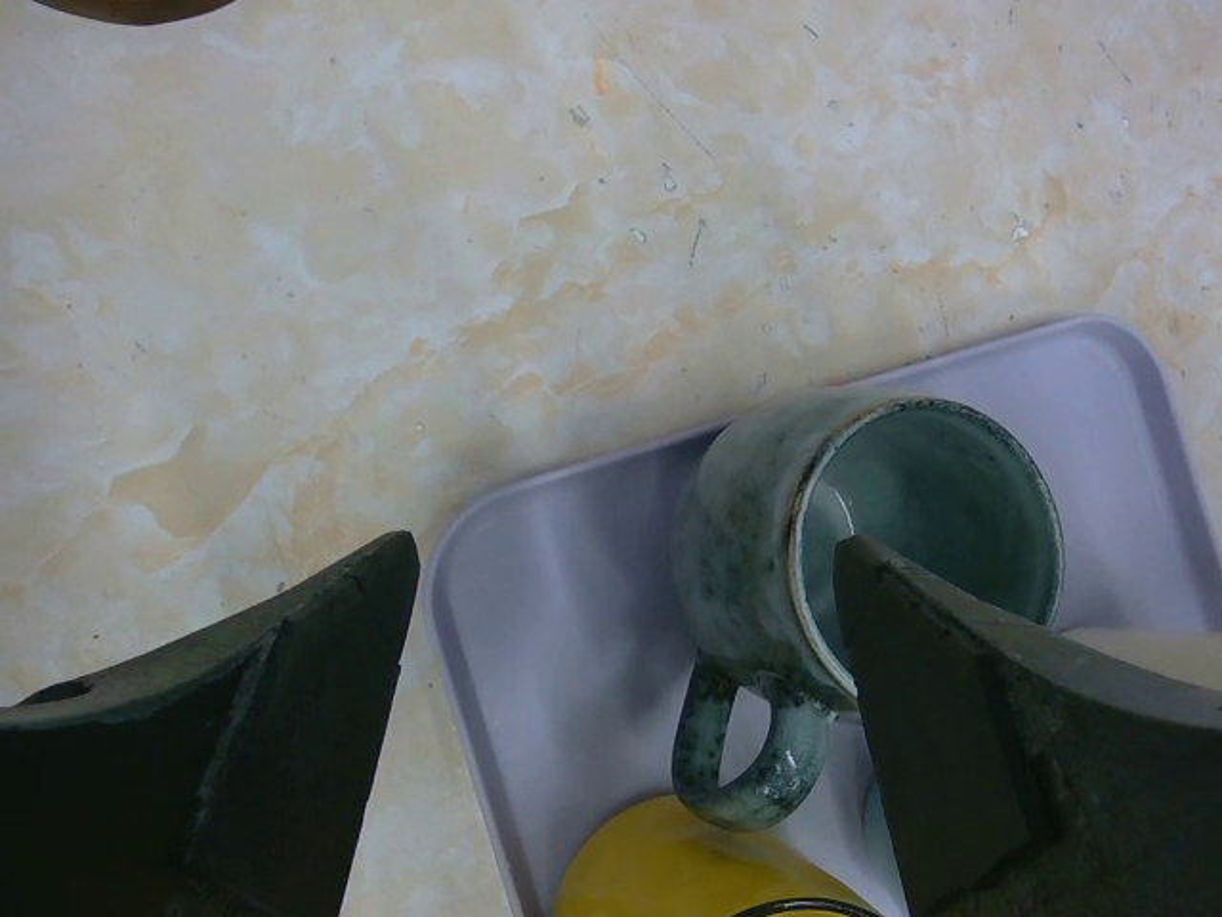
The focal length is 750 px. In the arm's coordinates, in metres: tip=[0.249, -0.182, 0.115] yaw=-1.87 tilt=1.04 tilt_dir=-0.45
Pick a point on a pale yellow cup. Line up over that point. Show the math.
Pale yellow cup: pixel (655, 860)
Where the gripper would land: (553, 563)
Gap right in the picture: about 0.023 m
Gap up in the picture: about -0.080 m
Picture right, in the arm's axes = (cos(yaw), sin(yaw)) = (cos(-1.87), sin(-1.87)) = (-0.295, -0.956)
Picture up, in the arm's axes = (-sin(yaw), cos(yaw)) = (0.956, -0.295)
Move = gap right * picture right + gap up * picture up = 0.023 * (-0.295, -0.956) + (-0.080) * (0.956, -0.295) = (-0.083, 0.002) m
Goal = tip + move = (0.249, -0.182) + (-0.083, 0.002) = (0.166, -0.180) m
Distance to move = sqrt((-0.083)^2 + 0.002^2) = 0.083 m
Lined up before moving (within 0.02 m)? 0.083 >= 0.02, so no
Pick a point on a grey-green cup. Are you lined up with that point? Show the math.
Grey-green cup: pixel (905, 488)
Where the gripper would land: (553, 563)
Gap right in the picture: about 0.107 m
Gap up in the picture: about 0.023 m
Picture right, in the arm's axes = (cos(yaw), sin(yaw)) = (cos(-1.87), sin(-1.87)) = (-0.295, -0.956)
Picture up, in the arm's axes = (-sin(yaw), cos(yaw)) = (0.956, -0.295)
Move = gap right * picture right + gap up * picture up = 0.107 * (-0.295, -0.956) + 0.023 * (0.956, -0.295) = (-0.010, -0.109) m
Goal = tip + move = (0.249, -0.182) + (-0.010, -0.109) = (0.239, -0.291) m
Distance to move = sqrt((-0.010)^2 + (-0.109)^2) = 0.109 m
Lined up (within 0.02 m)? 0.109 >= 0.02, so no
